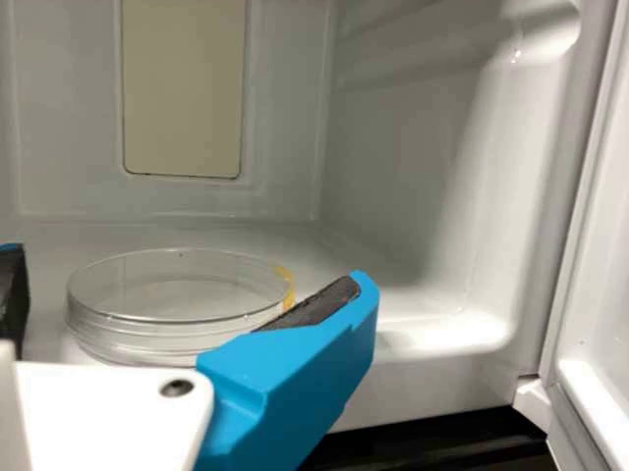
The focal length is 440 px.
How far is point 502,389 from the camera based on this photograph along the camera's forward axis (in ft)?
0.484

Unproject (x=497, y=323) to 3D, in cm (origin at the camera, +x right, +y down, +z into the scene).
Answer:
(6.1, 2.9, 14.7)

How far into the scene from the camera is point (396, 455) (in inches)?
5.48

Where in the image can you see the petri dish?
(148, 336)

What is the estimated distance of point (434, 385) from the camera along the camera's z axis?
141mm

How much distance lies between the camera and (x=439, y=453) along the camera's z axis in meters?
0.142

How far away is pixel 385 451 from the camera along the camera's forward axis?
0.139 metres

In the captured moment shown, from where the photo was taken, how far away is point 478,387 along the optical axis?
0.145 m

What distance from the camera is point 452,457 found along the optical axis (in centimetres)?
14.1

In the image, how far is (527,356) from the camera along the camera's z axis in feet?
0.479
